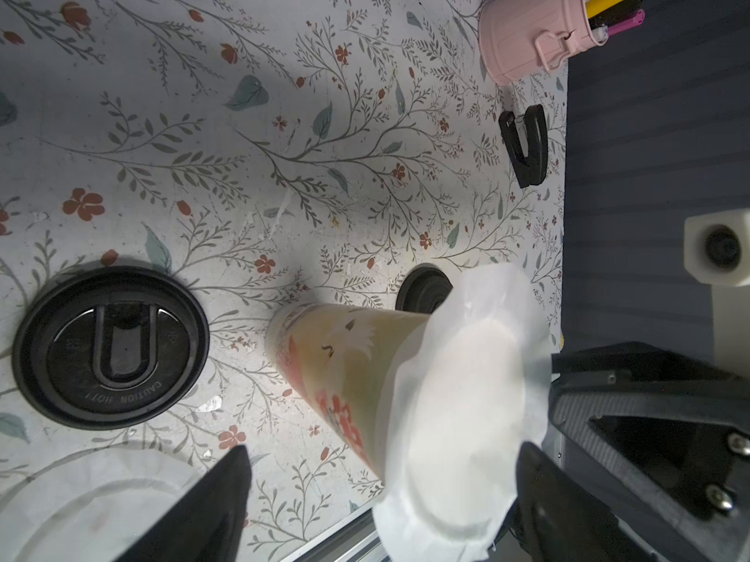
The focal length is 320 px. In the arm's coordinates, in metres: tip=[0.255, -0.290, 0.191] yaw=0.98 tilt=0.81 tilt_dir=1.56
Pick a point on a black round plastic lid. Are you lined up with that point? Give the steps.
Black round plastic lid: pixel (110, 348)
Where the gripper would land if lowered straight down: (219, 346)
Offset right in the image ≈ -0.060 m
Offset up in the image ≈ 0.013 m
Image right, in the arm's axes = (cos(yaw), sin(yaw)) = (cos(0.98), sin(0.98)) = (0.557, 0.830)
Image up, in the arm's axes = (-sin(yaw), cos(yaw)) = (-0.830, 0.557)
Move = offset right × image right + offset up × image up = -0.060 × (0.557, 0.830) + 0.013 × (-0.830, 0.557) = (-0.044, -0.043) m
Goal = tip + move = (0.255, -0.290) + (-0.044, -0.043) = (0.211, -0.333) m
Length of the move = √((-0.044)² + (-0.043)²) = 0.062 m
Lined up (within 0.02 m)? 0.062 ≥ 0.02, so no
